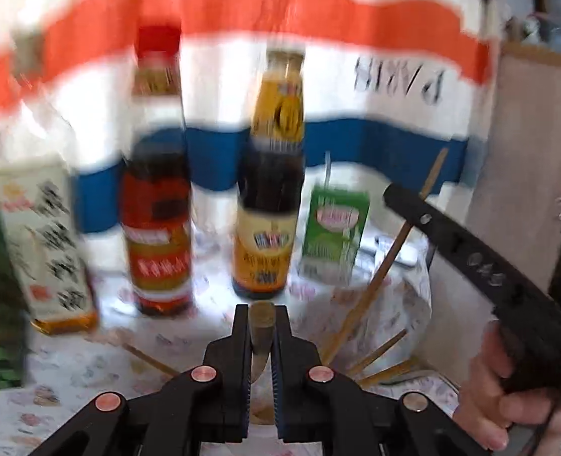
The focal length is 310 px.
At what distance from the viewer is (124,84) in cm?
19.2

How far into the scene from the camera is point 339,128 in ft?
1.09

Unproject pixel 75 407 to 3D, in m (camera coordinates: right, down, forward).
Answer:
(-0.199, 0.179, 0.216)

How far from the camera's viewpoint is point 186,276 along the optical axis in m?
0.27

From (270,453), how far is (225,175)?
1.001 feet

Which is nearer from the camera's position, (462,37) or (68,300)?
(68,300)

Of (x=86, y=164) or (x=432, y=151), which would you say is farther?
(x=432, y=151)

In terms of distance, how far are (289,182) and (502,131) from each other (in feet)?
0.96

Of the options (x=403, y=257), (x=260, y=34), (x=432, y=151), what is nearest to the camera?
(x=260, y=34)

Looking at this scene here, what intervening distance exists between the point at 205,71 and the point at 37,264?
8.13 inches

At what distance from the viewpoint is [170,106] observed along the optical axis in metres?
0.21

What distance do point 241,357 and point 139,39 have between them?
216mm

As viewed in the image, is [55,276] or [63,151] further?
[55,276]

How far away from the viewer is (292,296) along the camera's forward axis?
0.33 m

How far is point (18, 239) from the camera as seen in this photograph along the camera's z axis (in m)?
0.17

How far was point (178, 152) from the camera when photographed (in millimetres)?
224

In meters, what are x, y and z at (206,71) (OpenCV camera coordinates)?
(-0.059, -0.130, 0.227)

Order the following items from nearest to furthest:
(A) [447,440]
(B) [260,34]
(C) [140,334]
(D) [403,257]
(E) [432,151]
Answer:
(A) [447,440], (B) [260,34], (C) [140,334], (E) [432,151], (D) [403,257]

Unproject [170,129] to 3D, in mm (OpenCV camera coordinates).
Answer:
(-83, -76, 216)

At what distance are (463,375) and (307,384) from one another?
0.47 meters

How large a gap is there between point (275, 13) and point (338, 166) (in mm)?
192

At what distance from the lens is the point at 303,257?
1.186 ft

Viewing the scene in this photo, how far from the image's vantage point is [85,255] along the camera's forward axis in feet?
0.73
